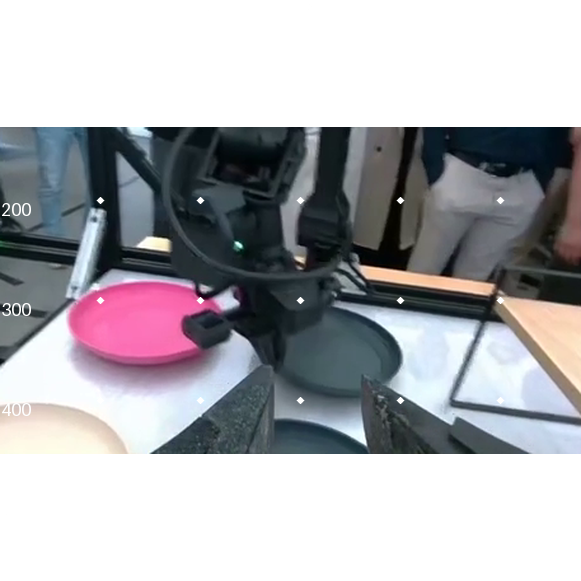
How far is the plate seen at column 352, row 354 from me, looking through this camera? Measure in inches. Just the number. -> 22.4
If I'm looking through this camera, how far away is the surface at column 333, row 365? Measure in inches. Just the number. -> 21.4
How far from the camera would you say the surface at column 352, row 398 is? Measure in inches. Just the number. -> 19.4
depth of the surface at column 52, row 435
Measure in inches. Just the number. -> 14.1
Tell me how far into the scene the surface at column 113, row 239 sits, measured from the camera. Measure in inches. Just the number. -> 27.8
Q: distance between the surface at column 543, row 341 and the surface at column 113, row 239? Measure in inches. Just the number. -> 25.3
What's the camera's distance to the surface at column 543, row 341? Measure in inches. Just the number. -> 14.6
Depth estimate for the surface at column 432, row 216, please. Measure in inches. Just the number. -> 71.3
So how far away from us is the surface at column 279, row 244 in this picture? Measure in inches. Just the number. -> 15.5
